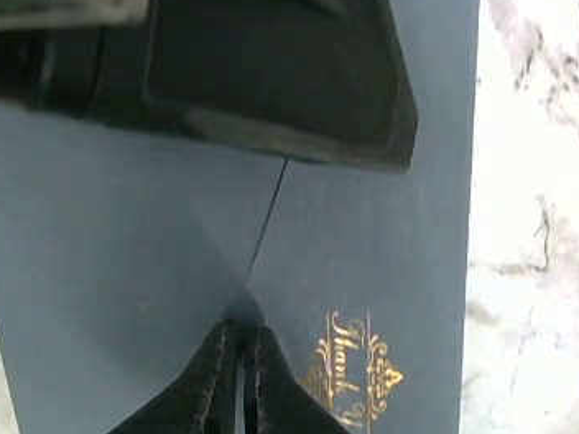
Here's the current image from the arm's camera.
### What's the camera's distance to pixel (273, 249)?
approx. 14.6 centimetres

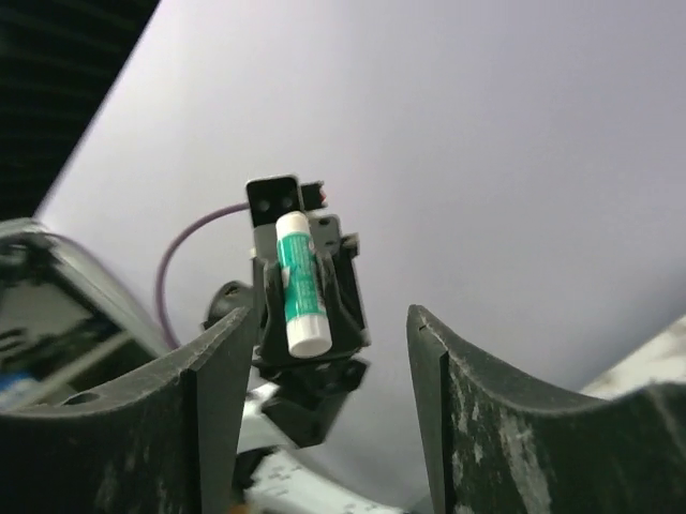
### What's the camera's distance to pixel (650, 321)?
approx. 64.8 centimetres

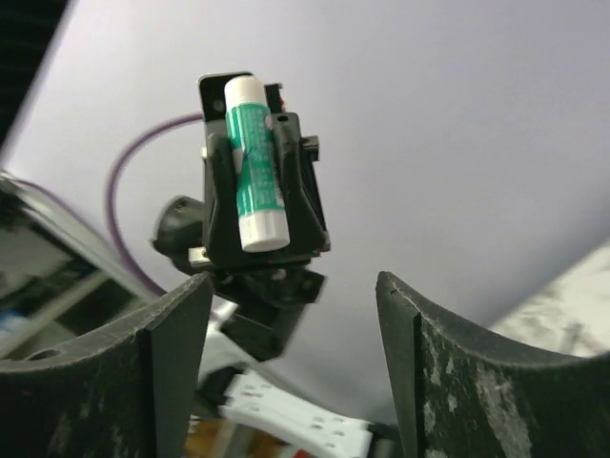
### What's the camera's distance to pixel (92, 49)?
approx. 63.1 centimetres

